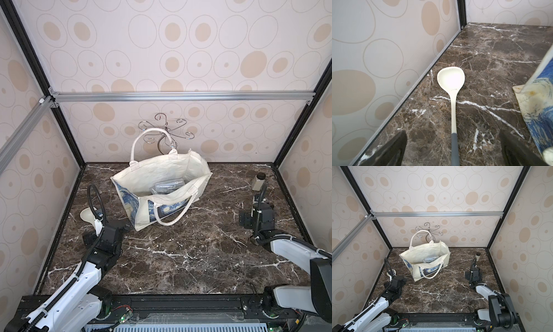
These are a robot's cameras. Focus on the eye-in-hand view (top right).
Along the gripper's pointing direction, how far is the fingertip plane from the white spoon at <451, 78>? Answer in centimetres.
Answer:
18.5 centimetres.
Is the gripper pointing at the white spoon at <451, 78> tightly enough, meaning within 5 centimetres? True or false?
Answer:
True.
